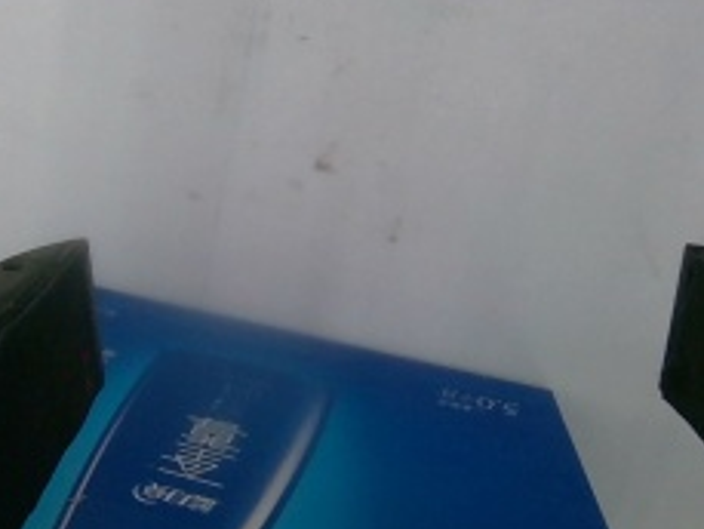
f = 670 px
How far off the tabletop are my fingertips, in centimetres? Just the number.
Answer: 16.9
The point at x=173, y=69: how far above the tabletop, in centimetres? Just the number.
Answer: 0.0
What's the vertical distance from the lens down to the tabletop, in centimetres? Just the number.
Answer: 27.8
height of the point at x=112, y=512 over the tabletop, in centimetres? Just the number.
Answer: 13.9
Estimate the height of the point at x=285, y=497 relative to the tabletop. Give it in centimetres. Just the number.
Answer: 11.7
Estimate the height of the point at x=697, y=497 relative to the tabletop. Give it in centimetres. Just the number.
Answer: 0.0
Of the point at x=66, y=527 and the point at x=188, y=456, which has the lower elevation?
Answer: point at x=188, y=456
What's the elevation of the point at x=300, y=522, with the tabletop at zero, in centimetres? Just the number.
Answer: 12.6
